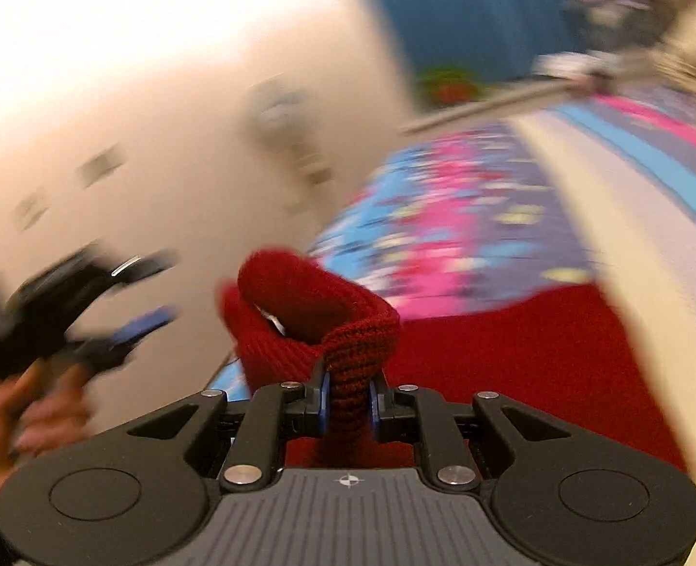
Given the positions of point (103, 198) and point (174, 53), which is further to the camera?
point (174, 53)

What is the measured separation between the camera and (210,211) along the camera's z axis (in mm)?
1671

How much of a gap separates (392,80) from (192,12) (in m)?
1.367

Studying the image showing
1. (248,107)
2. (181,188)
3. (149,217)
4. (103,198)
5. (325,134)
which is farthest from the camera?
(325,134)

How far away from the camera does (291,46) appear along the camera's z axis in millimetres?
1915

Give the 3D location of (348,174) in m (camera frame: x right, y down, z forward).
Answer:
(0.004, -0.698, 2.269)

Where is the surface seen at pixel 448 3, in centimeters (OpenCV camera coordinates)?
(71.5, -200.2, 195.8)

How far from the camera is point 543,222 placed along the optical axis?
571 mm

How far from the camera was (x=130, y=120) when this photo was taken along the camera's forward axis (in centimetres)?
130.6

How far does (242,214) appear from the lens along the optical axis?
1863 mm

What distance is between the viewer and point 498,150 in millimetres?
1029

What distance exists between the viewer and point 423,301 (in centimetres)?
54.2

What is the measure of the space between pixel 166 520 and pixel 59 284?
253mm

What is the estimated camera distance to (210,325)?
1547mm

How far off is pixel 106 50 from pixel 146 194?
31.33 inches

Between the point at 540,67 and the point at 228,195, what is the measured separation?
205.3cm

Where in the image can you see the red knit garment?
[315,327]

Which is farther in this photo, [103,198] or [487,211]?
[103,198]
